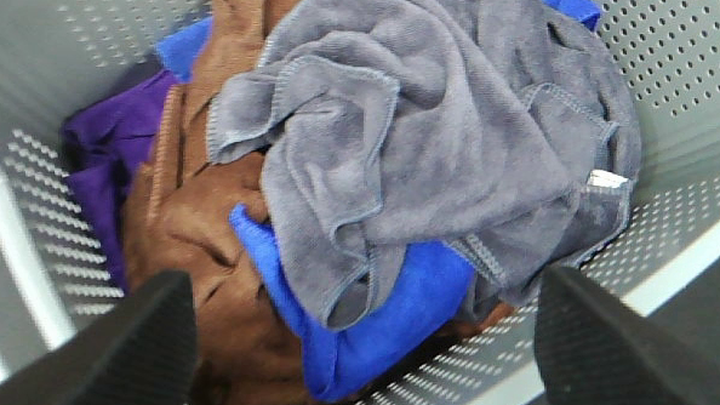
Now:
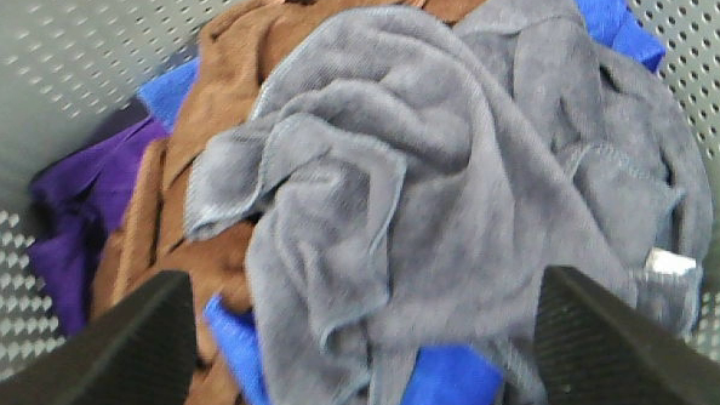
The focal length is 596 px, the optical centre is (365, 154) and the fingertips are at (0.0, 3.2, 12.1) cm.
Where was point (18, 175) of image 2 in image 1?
[54, 116]
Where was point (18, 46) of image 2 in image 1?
out of view
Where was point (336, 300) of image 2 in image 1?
[340, 205]
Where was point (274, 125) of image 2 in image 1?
[281, 68]
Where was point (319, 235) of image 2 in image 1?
[323, 157]
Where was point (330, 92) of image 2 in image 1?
[327, 42]
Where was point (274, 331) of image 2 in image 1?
[289, 232]
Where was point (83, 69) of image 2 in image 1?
[114, 22]
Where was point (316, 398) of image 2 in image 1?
[327, 281]
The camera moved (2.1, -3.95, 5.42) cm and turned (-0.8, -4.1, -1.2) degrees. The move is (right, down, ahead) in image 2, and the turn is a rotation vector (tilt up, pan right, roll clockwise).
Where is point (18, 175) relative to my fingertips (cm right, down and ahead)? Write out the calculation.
In image 1: (54, 116)
Lens distortion: small
Without the rotation = (54, 116) rotated by (0.8, 4.1, 1.2) degrees = (107, 103)
Parallax in x = 107 - 18 = 89 px
Pixels from centre = 107 - 365 = -258 px
Depth = (focal length * move right - pixels from centre * move ahead) / parallax = (596 * 2.1 - (-258) * 5.42) / 89 = (1251.6 - (-1398.36)) / 89 = 2649.96 / 89 = 29.8 cm
Right of the camera: about -17.1 cm
Down from the camera: about 1.0 cm
From the fingertips = (right, down, depth) - fingertips = (-17.1, 1.0, 29.8) - (0.0, 3.2, 12.1) = (-17.1, -2.2, 17.7) cm
Between the fingers? no
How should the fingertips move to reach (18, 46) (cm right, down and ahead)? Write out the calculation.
In image 1: out of view, so can't triangulate
Estimated depth: about 24.3 cm
Right of the camera: about -13.9 cm
Down from the camera: about -4.3 cm
From the fingertips = (right, down, depth) - fingertips = (-13.9, -4.3, 24.3) - (0.0, 3.2, 12.1) = (-13.9, -7.5, 12.2) cm
Between the fingers? no
